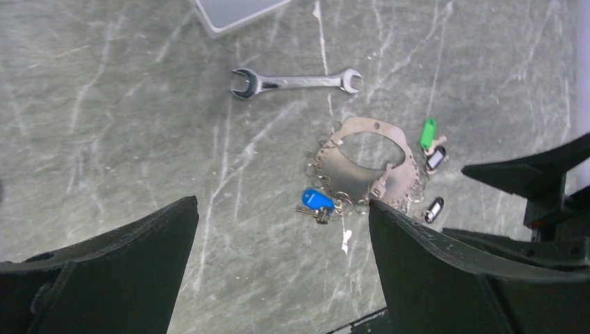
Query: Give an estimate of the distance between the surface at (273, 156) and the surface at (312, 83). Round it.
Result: 4 in.
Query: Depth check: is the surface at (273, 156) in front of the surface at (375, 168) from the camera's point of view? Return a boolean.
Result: True
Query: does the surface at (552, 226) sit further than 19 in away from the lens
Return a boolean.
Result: False
